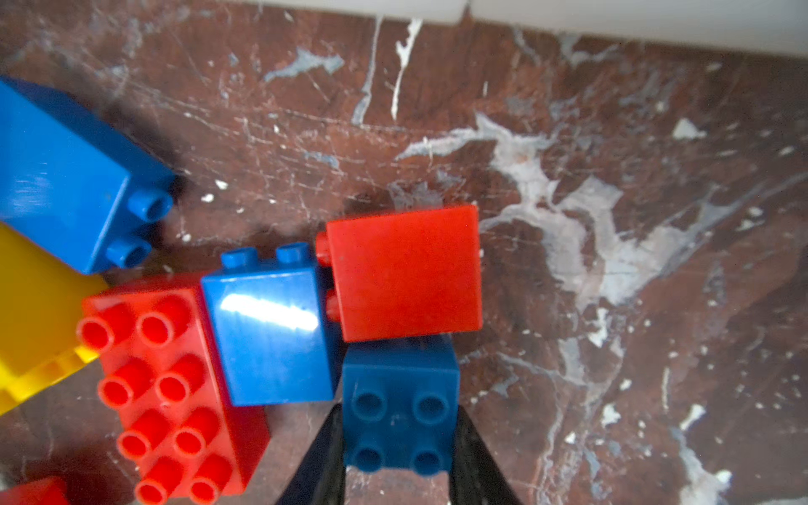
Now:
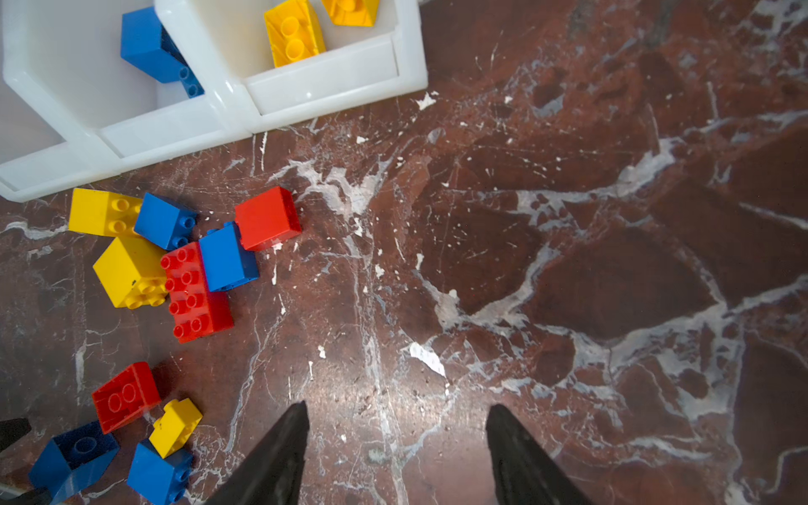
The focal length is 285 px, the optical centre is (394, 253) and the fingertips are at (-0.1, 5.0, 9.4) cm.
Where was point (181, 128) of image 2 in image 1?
out of view
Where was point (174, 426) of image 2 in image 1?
out of view
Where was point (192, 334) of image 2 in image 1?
[190, 499]
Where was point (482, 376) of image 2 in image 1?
out of view
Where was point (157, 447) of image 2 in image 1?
out of view
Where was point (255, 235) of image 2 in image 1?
[383, 318]
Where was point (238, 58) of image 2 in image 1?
out of view
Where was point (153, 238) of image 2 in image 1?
[33, 229]
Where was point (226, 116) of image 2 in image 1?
out of view
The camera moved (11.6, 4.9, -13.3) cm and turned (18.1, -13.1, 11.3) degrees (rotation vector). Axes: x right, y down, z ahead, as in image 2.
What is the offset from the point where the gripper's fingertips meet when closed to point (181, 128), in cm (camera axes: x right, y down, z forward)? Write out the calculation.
Match in image 1: out of view, so can't triangulate
Depth by eye ≈ 19.1 cm
Right of the camera ≈ -14.3 cm
Down from the camera ≈ -7.9 cm
Offset = (right, down, depth) - fingertips = (-14.3, -7.9, 19.1) - (-0.1, 5.0, 9.4) = (-14.2, -12.9, 9.7) cm
If I closed now, would that point be between the fingertips? no
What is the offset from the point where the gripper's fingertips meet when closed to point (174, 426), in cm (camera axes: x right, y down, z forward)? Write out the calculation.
Match in image 1: out of view, so can't triangulate
Depth by eye ≈ 20.9 cm
Right of the camera ≈ -16.2 cm
Down from the camera ≈ 11.9 cm
Offset = (right, down, depth) - fingertips = (-16.2, 11.9, 20.9) - (-0.1, 5.0, 9.4) = (-16.1, 6.9, 11.5) cm
If I closed now, would that point be between the fingertips? no
